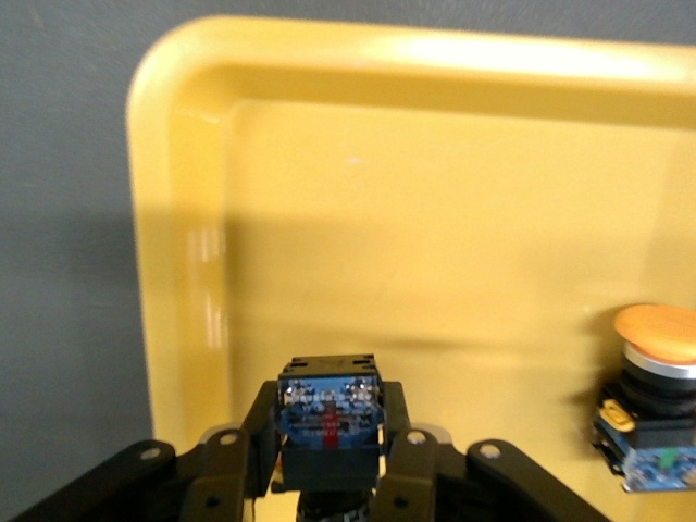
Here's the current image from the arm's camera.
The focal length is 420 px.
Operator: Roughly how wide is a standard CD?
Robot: A standard CD is about 12 cm across.
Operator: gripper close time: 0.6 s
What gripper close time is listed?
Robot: 0.6 s
Operator: How far from the camera would you say the dark-bodied button located at (x=325, y=419) is in meters?
Robot: 0.131 m
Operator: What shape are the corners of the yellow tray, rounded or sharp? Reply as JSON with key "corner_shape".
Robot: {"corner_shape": "rounded"}
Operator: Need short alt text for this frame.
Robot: Gripper holding a part over a yellow tray
Operator: in the picture how much farther away the spot at pixel (x=143, y=421) is than the yellow-orange cap located at (x=659, y=331)
Report lengths in meters.
Robot: 0.047 m
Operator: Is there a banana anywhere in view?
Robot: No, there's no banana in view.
